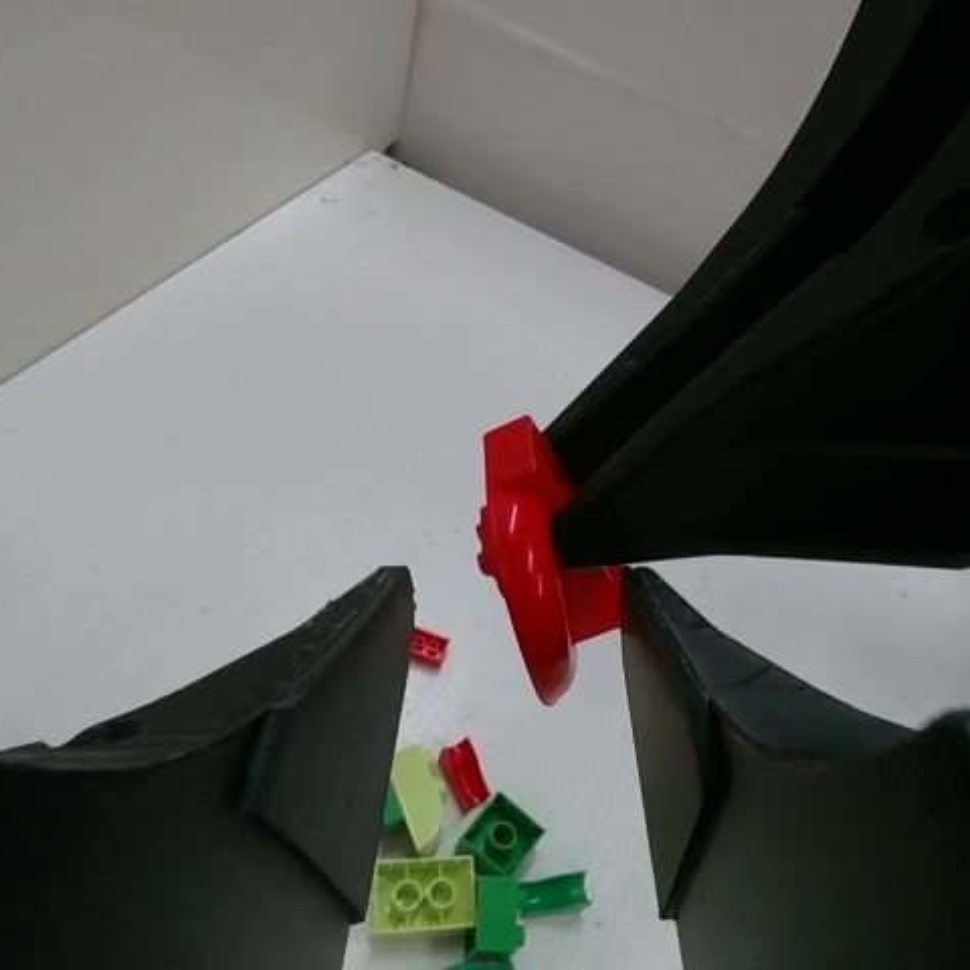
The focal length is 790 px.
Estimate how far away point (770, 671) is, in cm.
9.3
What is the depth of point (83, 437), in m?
0.50
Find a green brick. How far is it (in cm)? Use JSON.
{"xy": [506, 833], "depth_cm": 40.2}
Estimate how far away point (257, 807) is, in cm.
7.4
